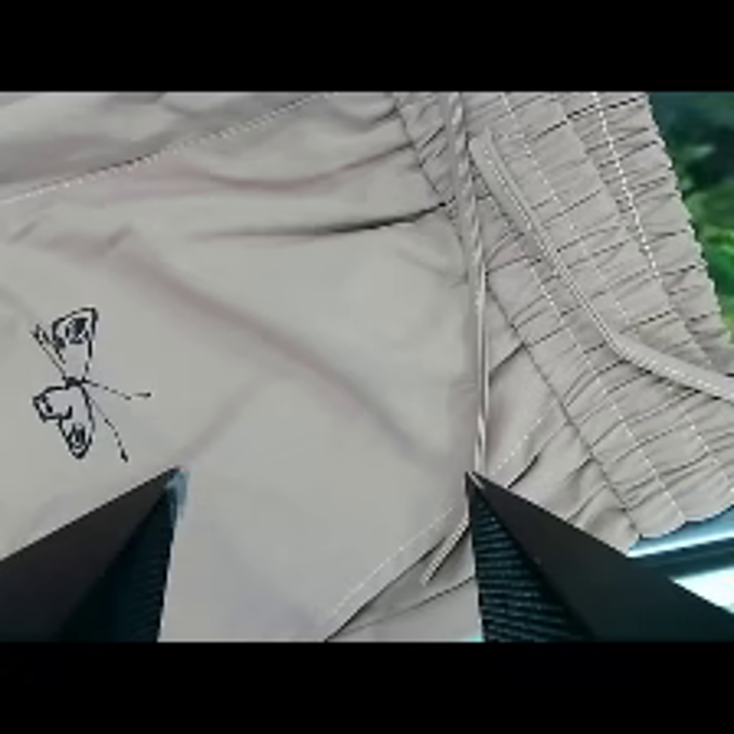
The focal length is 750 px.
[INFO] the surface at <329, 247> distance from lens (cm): 31.5
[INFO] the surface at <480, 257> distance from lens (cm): 29.7
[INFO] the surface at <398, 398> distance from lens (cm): 31.6
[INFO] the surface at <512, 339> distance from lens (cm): 29.9
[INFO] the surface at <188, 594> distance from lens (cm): 35.9
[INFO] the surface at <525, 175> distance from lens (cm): 28.7
